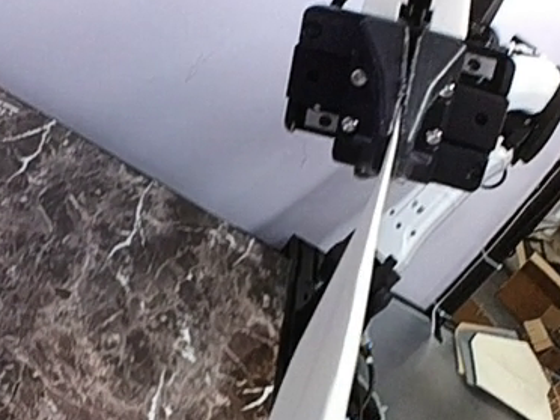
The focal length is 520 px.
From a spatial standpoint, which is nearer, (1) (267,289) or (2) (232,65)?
(1) (267,289)

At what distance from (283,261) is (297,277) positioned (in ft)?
0.12

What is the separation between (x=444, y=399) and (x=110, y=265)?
499 mm

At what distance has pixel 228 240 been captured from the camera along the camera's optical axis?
2.355 feet

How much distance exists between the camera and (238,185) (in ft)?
2.64

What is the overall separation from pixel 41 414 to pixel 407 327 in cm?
59.6

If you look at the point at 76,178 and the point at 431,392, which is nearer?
the point at 76,178

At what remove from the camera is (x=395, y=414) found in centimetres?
60.3

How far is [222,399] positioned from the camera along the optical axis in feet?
1.58

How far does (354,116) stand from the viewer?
22.0 centimetres

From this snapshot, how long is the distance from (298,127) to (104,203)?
43.2 centimetres

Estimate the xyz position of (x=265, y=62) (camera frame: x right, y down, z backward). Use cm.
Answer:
(-2.0, -21.0, -71.7)

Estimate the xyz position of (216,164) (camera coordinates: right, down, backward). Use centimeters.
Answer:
(-9.8, -7.0, -79.2)

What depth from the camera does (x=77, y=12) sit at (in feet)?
2.32

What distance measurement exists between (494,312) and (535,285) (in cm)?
43.1

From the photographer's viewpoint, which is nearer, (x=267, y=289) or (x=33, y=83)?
(x=267, y=289)

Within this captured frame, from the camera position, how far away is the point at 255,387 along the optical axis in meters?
0.52

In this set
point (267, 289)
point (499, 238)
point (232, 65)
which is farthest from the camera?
point (499, 238)

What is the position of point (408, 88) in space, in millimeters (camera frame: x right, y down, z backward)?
(46, -43, -176)

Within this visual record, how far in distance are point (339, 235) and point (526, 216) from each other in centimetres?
30.7

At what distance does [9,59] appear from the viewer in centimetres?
74.5

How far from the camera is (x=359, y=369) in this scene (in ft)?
2.06

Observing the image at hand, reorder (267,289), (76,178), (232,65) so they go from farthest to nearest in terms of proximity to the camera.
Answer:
1. (232,65)
2. (267,289)
3. (76,178)
